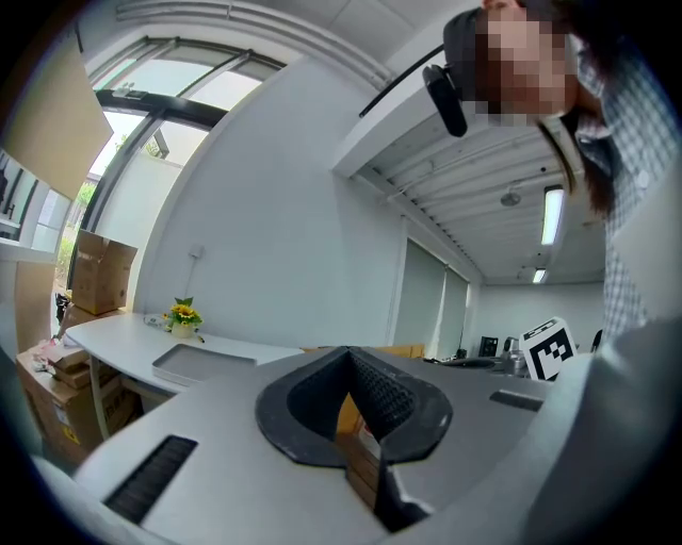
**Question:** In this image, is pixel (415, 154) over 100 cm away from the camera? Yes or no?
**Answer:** Yes.

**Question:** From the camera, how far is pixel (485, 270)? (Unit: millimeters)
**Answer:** It's 3583 mm away.

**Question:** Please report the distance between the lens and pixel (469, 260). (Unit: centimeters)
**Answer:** 324.1 cm, roughly.

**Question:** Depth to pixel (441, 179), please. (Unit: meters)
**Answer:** 1.534 m from the camera.

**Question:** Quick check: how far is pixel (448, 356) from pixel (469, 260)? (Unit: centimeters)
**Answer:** Looks like 235.3 cm.

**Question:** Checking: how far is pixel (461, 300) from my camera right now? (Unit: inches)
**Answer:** Somewhere near 144.7 in.

